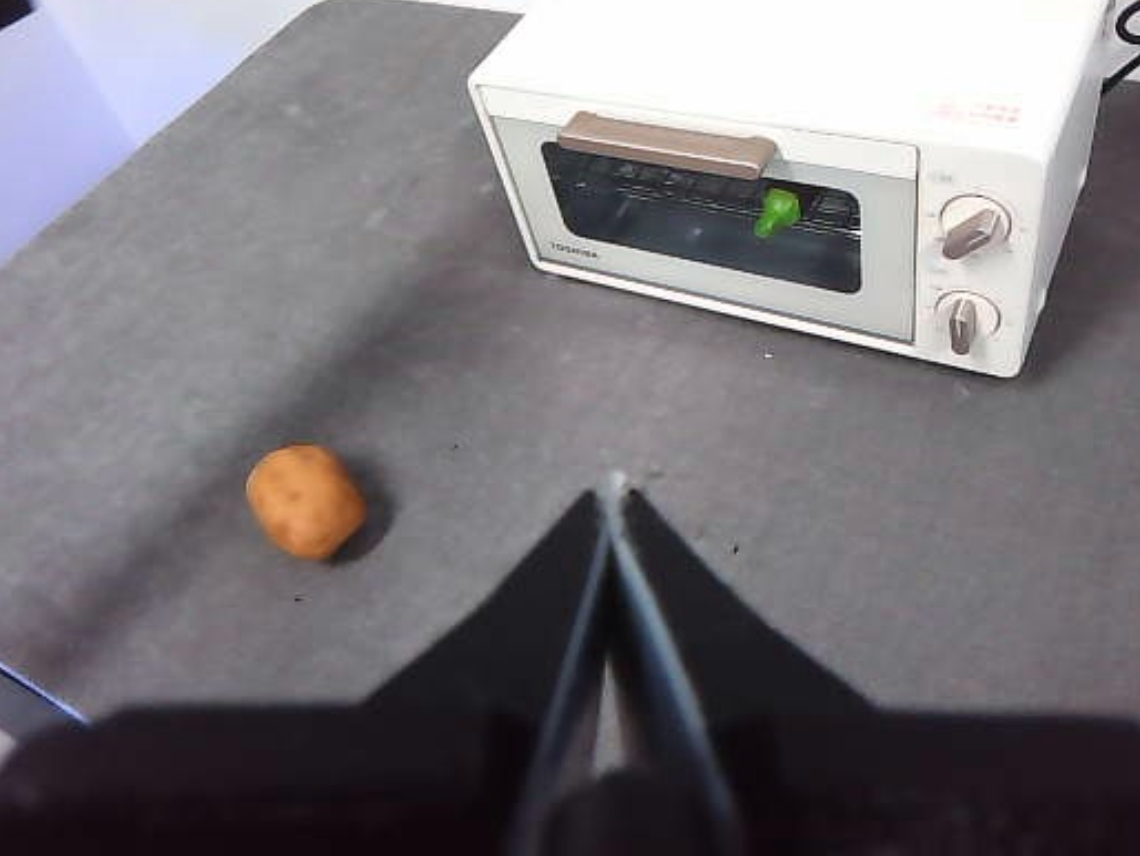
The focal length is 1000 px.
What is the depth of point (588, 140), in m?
0.611
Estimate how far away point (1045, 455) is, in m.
0.614
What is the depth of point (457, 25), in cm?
110.3
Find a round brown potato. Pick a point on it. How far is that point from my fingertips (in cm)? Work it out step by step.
Where the fingertips would meet: at (613, 512), depth ~ 13.4 cm
Round brown potato: at (309, 506), depth ~ 62.4 cm
Ahead = object depth - fingertip depth = 62.4 - 13.4 = 49.0 cm
Right of the fingertips ~ -19.0 cm
Down from the fingertips ~ 9.1 cm
Straight-line distance = sqrt(ahead**2 + right**2 + down**2) = sqrt(49.0**2 + (-19.0)**2 + 9.1**2) = 53.3 cm
